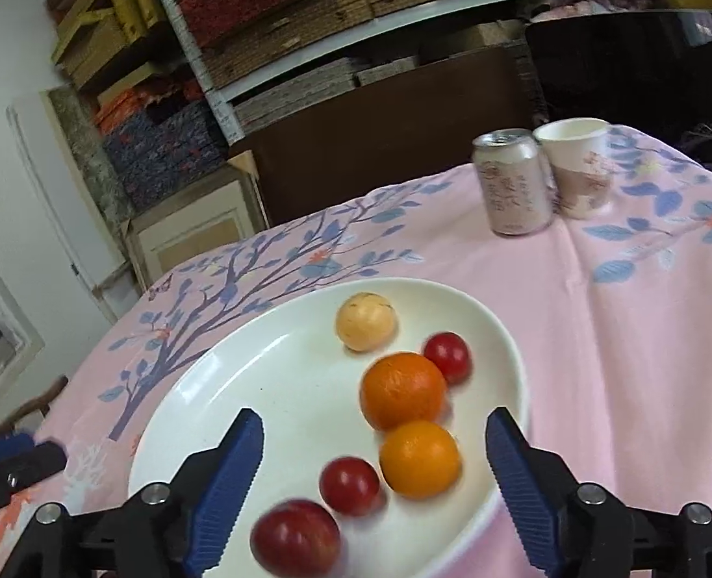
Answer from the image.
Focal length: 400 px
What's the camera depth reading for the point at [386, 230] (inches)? 18.0
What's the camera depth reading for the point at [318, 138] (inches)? 43.7
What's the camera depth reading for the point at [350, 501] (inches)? 6.3
